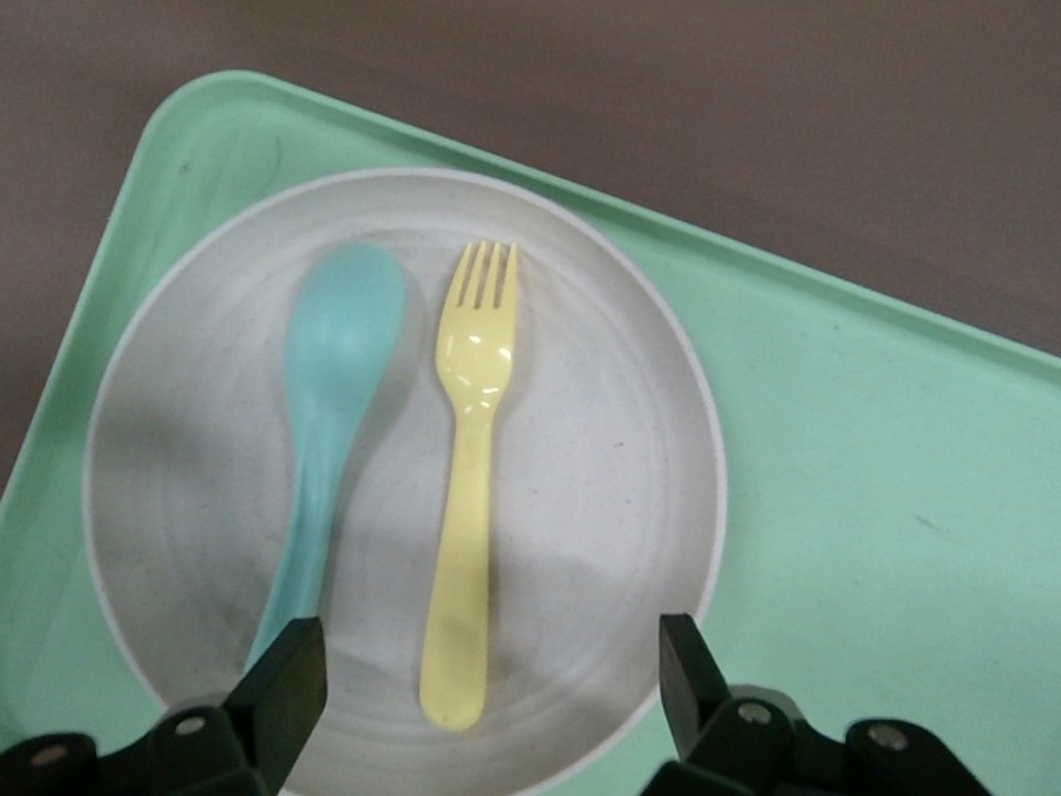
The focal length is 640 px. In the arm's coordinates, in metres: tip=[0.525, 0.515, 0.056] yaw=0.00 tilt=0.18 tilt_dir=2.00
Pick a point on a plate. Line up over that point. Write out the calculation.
Plate: at (609, 465)
Spot straight below the gripper: (512, 588)
Offset right in the picture ≈ 0.033 m
Offset up in the picture ≈ 0.041 m
Picture right, in the arm's axes = (cos(yaw), sin(yaw)) = (cos(0.00), sin(0.00)) = (1.000, 0.000)
Picture up, in the arm's axes = (-sin(yaw), cos(yaw)) = (0.000, 1.000)
Move = offset right × picture right + offset up × picture up = 0.033 × (1.000, 0.000) + 0.041 × (0.000, 1.000) = (0.033, 0.041) m
New position = tip + move = (0.525, 0.515) + (0.033, 0.041) = (0.558, 0.556) m
Distance to move = √(0.033² + 0.041²) = 0.053 m
Lined up to begin with (within 0.02 m)? 0.053 ≥ 0.02, so no
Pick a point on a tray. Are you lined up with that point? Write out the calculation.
Tray: at (892, 431)
Spot straight below the gripper: (512, 588)
Offset right in the picture ≈ 0.127 m
Offset up in the picture ≈ 0.050 m
Picture right, in the arm's axes = (cos(yaw), sin(yaw)) = (cos(0.00), sin(0.00)) = (1.000, 0.000)
Picture up, in the arm's axes = (-sin(yaw), cos(yaw)) = (0.000, 1.000)
Move = offset right × picture right + offset up × picture up = 0.127 × (1.000, 0.000) + 0.050 × (0.000, 1.000) = (0.127, 0.050) m
New position = tip + move = (0.525, 0.515) + (0.127, 0.050) = (0.652, 0.565) m
Distance to move = √(0.127² + 0.050²) = 0.136 m
Lined up (within 0.02 m)? 0.136 ≥ 0.02, so no
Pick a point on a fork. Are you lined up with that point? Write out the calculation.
Fork: at (476, 327)
Spot straight below the gripper: (512, 588)
Offset right in the picture ≈ -0.009 m
Offset up in the picture ≈ 0.086 m
Picture right, in the arm's axes = (cos(yaw), sin(yaw)) = (cos(0.00), sin(0.00)) = (1.000, 0.000)
Picture up, in the arm's axes = (-sin(yaw), cos(yaw)) = (0.000, 1.000)
Move = offset right × picture right + offset up × picture up = -0.009 × (1.000, 0.000) + 0.086 × (0.000, 1.000) = (-0.009, 0.086) m
New position = tip + move = (0.525, 0.515) + (-0.009, 0.086) = (0.516, 0.601) m
Distance to move = √((-0.009)² + 0.086²) = 0.086 m
Lined up (within 0.02 m)? 0.086 ≥ 0.02, so no
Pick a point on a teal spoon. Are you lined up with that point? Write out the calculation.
Teal spoon: at (348, 314)
Spot straight below the gripper: (512, 588)
Offset right in the picture ≈ -0.048 m
Offset up in the picture ≈ 0.089 m
Picture right, in the arm's axes = (cos(yaw), sin(yaw)) = (cos(0.00), sin(0.00)) = (1.000, 0.000)
Picture up, in the arm's axes = (-sin(yaw), cos(yaw)) = (0.000, 1.000)
Move = offset right × picture right + offset up × picture up = -0.048 × (1.000, 0.000) + 0.089 × (0.000, 1.000) = (-0.048, 0.089) m
New position = tip + move = (0.525, 0.515) + (-0.048, 0.089) = (0.477, 0.604) m
Distance to move = √((-0.048)² + 0.089²) = 0.101 m
Lined up (within 0.02 m)? 0.101 ≥ 0.02, so no
